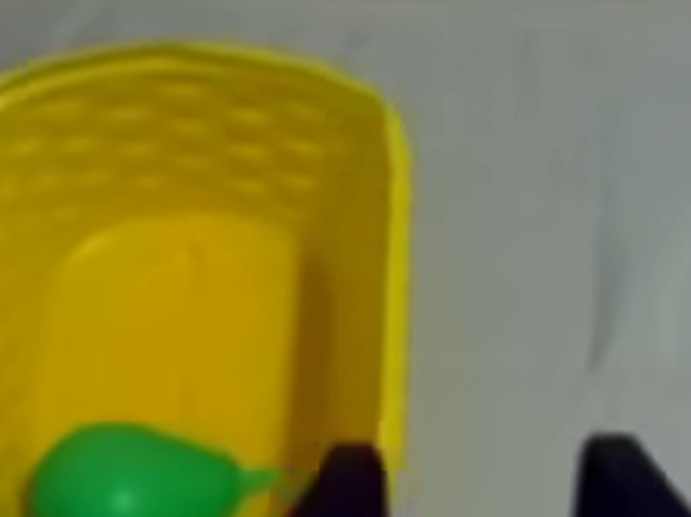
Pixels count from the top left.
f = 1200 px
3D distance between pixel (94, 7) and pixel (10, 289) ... 8.4 in.
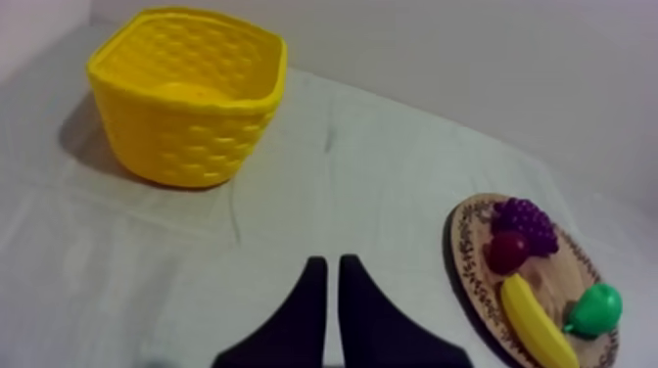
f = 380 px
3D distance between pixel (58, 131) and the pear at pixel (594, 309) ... 27.5 in.
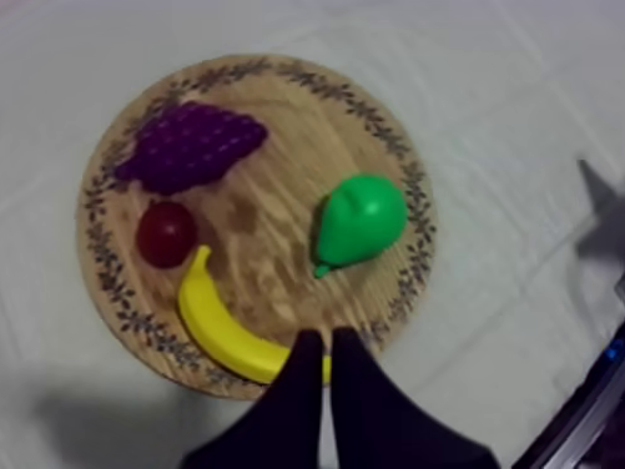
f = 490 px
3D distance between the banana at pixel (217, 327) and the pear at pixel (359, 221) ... 5.5 in.
